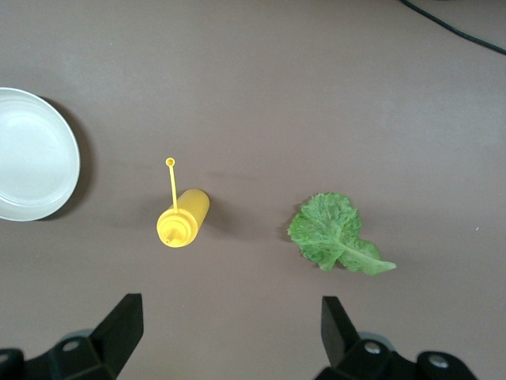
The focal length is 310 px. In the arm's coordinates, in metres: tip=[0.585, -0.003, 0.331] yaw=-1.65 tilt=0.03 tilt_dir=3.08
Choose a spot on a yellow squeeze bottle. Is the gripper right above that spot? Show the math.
Yellow squeeze bottle: at (184, 218)
Going straight down, the gripper lands at: (246, 198)
Offset right in the picture ~ -0.067 m
Offset up in the picture ~ 0.002 m
Picture right, in the arm's axes = (cos(yaw), sin(yaw)) = (cos(-1.65), sin(-1.65)) = (-0.079, -0.997)
Picture up, in the arm's axes = (-sin(yaw), cos(yaw)) = (0.997, -0.079)
Move = offset right * picture right + offset up * picture up = -0.067 * (-0.079, -0.997) + 0.002 * (0.997, -0.079) = (0.007, 0.067) m
New position = tip + move = (0.585, -0.003) + (0.007, 0.067) = (0.592, 0.064) m
Distance to move = sqrt(0.007**2 + 0.067**2) = 0.067 m
Lined up (within 0.02 m)? 0.067 >= 0.02, so no
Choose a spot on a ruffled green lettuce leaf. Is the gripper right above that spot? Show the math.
Ruffled green lettuce leaf: at (332, 234)
Going straight down, the gripper lands at: (246, 198)
Offset right in the picture ~ 0.135 m
Offset up in the picture ~ -0.057 m
Picture right, in the arm's axes = (cos(yaw), sin(yaw)) = (cos(-1.65), sin(-1.65)) = (-0.079, -0.997)
Picture up, in the arm's axes = (-sin(yaw), cos(yaw)) = (0.997, -0.079)
Move = offset right * picture right + offset up * picture up = 0.135 * (-0.079, -0.997) + (-0.057) * (0.997, -0.079) = (-0.067, -0.130) m
New position = tip + move = (0.585, -0.003) + (-0.067, -0.130) = (0.518, -0.133) m
Distance to move = sqrt((-0.067)**2 + (-0.130)**2) = 0.146 m
Lined up (within 0.02 m)? 0.146 >= 0.02, so no
